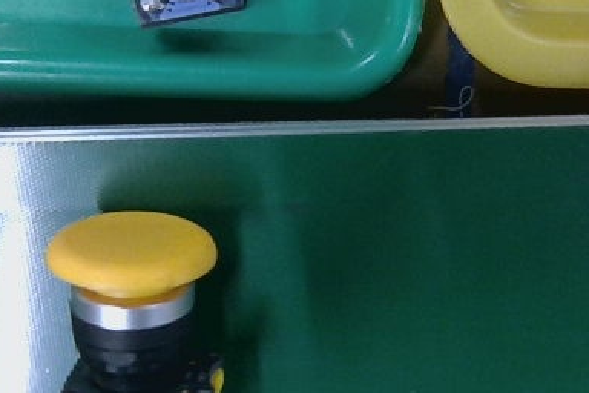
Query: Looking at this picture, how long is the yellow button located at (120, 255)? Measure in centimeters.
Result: 4
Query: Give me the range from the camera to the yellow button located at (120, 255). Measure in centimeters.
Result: 17
